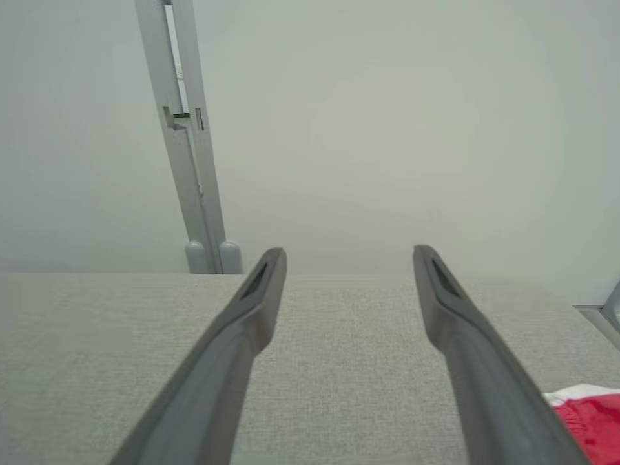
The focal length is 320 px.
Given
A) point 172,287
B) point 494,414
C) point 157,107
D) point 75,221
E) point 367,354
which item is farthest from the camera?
point 75,221

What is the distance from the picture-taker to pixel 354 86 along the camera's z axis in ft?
1.681

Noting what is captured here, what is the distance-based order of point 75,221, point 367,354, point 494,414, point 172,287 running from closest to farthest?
1. point 494,414
2. point 367,354
3. point 172,287
4. point 75,221

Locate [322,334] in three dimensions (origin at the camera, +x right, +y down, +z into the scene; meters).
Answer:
(0.012, 0.096, 0.299)

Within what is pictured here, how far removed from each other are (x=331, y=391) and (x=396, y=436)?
57 millimetres

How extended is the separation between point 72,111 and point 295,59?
382 millimetres

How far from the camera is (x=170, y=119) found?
1.816 ft

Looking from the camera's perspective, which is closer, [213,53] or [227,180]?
[213,53]

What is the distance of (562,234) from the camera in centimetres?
64.0

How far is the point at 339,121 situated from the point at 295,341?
389mm

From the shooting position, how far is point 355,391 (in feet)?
0.814

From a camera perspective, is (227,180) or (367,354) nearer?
(367,354)

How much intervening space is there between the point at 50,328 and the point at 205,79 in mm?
402

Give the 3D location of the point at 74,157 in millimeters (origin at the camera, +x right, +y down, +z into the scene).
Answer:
(-419, -133, 592)

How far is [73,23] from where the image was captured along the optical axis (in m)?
0.482

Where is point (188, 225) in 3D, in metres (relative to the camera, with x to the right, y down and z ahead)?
(-0.243, -0.013, 0.662)

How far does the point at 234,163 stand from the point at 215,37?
0.199 m

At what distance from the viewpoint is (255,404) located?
239 mm

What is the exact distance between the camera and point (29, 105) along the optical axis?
54.6 centimetres

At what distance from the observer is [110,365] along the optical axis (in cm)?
26.6

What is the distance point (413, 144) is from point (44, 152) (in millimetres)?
656

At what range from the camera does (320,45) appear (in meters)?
0.485

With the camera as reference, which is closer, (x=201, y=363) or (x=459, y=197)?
(x=201, y=363)
